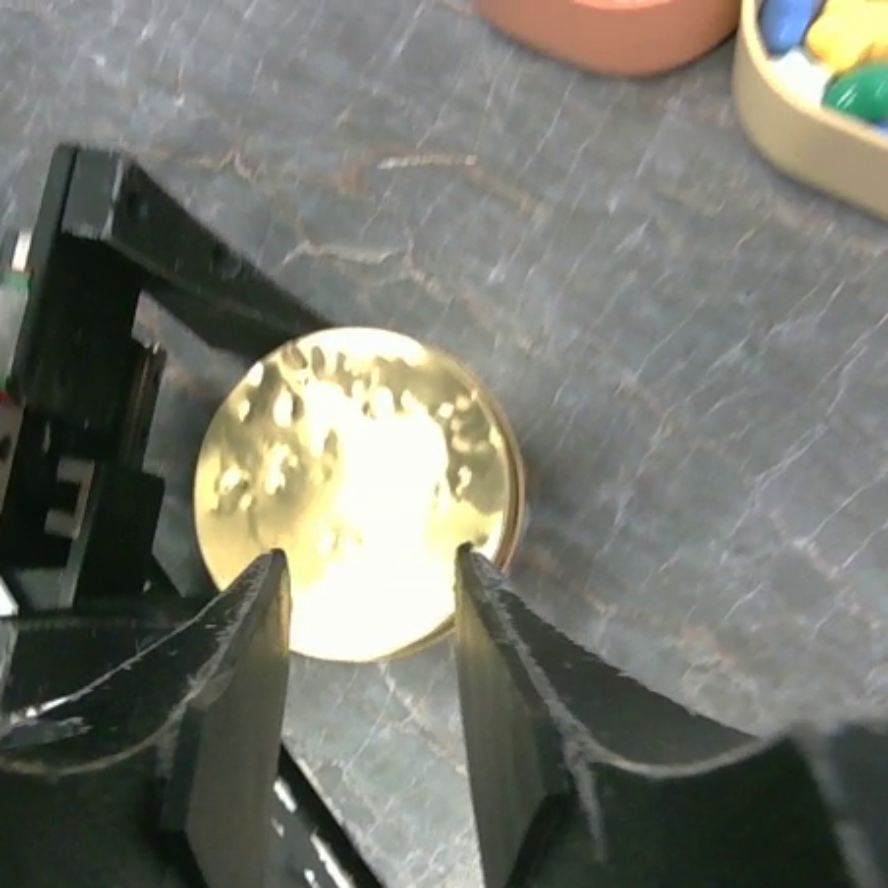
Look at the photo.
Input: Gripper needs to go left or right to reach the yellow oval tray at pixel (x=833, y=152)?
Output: right
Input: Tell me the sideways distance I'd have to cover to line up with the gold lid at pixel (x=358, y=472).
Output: 4 mm left
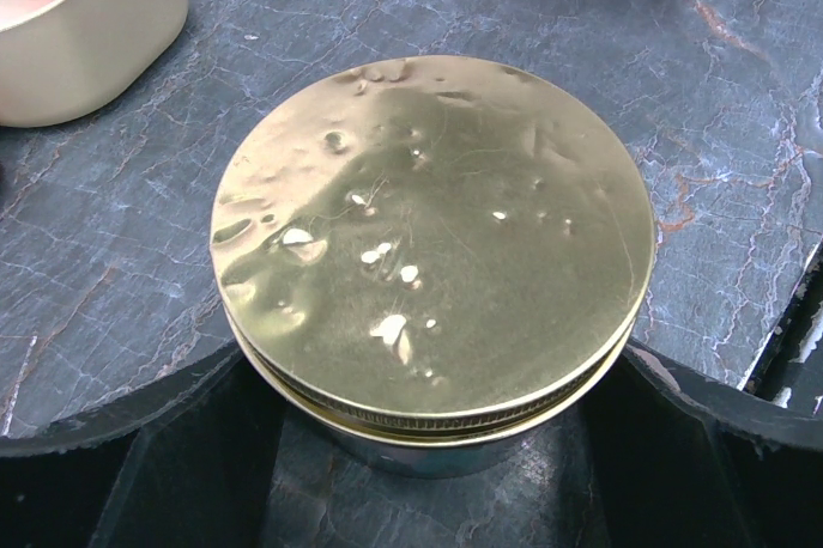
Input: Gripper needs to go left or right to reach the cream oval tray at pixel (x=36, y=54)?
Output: left
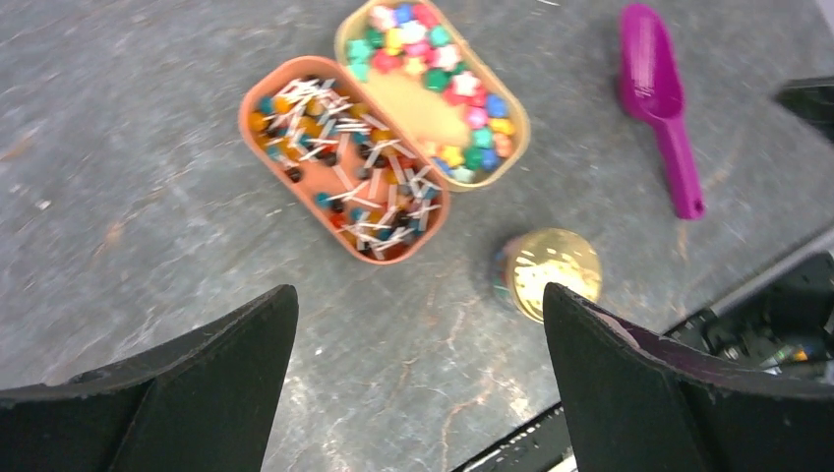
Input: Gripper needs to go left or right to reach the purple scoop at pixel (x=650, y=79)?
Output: right
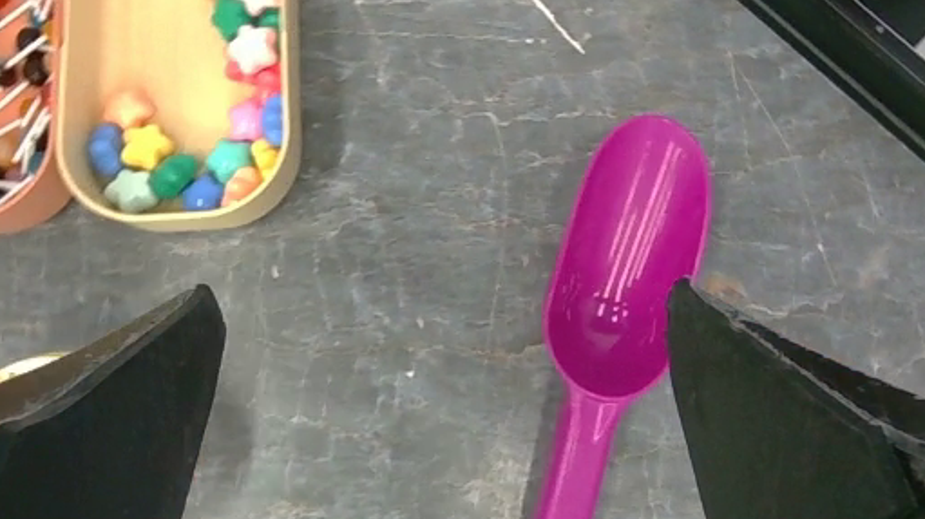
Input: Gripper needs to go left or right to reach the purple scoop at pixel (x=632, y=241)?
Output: right
